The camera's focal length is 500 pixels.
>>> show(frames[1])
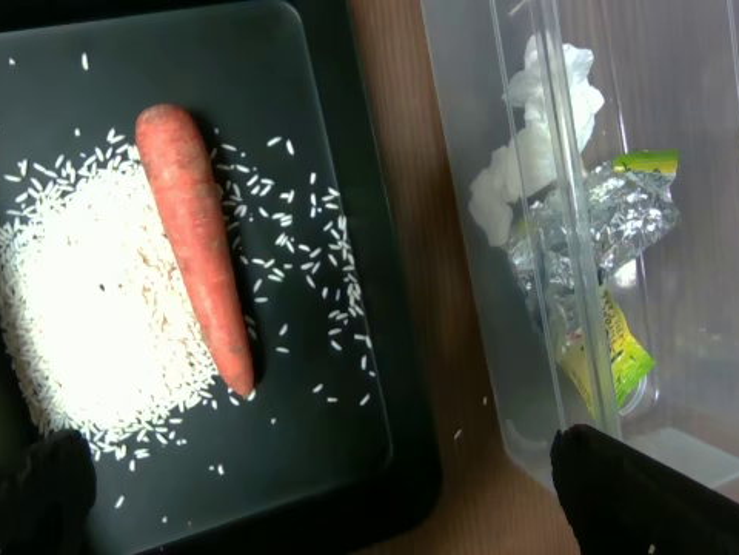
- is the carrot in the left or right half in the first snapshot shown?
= left
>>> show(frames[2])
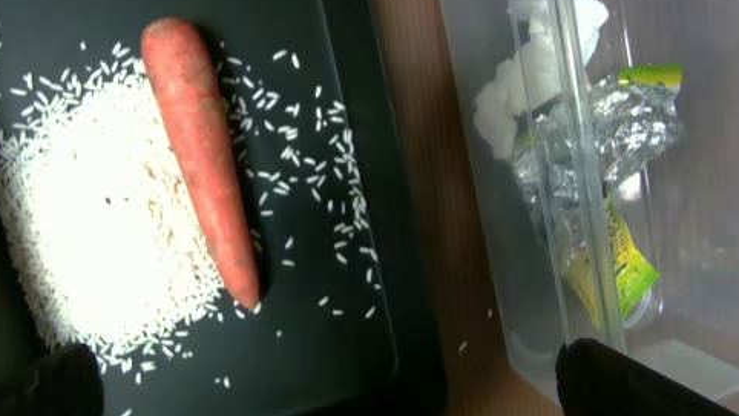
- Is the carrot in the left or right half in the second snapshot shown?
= left
